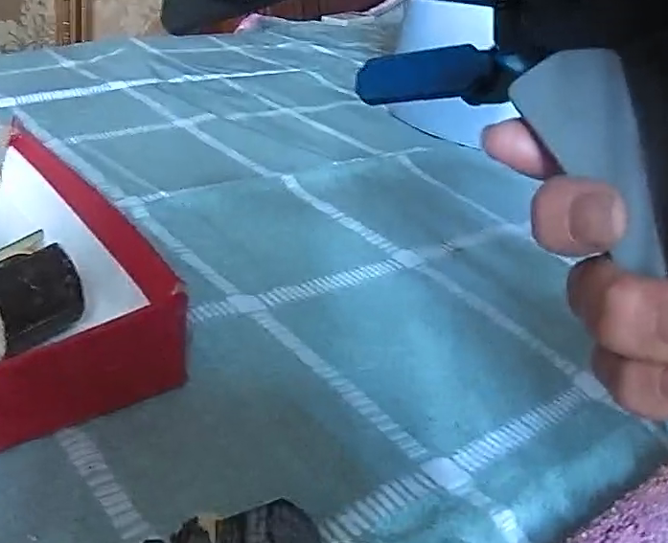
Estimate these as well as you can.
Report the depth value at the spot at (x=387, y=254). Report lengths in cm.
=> Approx. 32.8 cm
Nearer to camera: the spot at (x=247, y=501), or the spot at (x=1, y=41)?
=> The spot at (x=247, y=501)
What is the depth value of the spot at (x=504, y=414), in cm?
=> Approx. 23.6 cm
